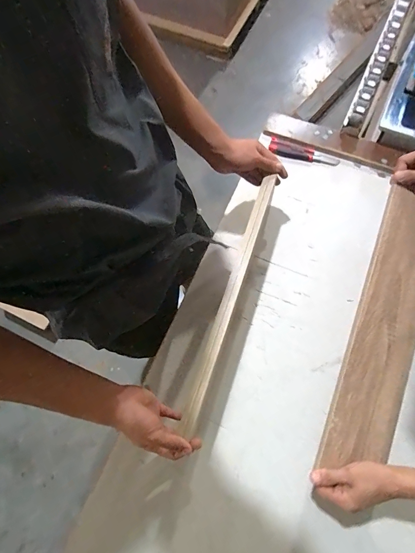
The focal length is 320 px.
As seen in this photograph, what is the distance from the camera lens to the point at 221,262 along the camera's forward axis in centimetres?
74.0

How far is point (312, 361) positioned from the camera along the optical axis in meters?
0.647

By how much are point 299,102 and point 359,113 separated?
1463 mm

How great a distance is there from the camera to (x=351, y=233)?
737 mm

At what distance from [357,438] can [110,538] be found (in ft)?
1.598

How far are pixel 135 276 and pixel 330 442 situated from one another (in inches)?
16.76

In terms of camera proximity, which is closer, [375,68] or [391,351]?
[391,351]

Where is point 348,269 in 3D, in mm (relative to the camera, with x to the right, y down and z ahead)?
(320, -14, 709)

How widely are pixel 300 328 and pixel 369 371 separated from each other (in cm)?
16.8

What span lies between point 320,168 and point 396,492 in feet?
2.348

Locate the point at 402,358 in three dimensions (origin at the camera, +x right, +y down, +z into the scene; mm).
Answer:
(358, 152, 561)

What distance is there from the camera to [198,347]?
682 mm

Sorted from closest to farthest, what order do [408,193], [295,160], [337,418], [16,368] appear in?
[16,368] → [337,418] → [408,193] → [295,160]

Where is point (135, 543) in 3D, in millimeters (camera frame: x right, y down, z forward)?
(-131, 491, 560)

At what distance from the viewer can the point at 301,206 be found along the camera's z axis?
0.795m

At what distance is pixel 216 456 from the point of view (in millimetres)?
601

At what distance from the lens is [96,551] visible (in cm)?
55.8

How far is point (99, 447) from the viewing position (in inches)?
55.21

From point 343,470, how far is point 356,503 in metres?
0.046

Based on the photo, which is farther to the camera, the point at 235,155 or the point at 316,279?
the point at 316,279

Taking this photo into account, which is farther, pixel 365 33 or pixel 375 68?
pixel 365 33

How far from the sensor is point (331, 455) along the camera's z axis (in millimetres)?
508

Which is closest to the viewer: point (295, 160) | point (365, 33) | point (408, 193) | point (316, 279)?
point (408, 193)
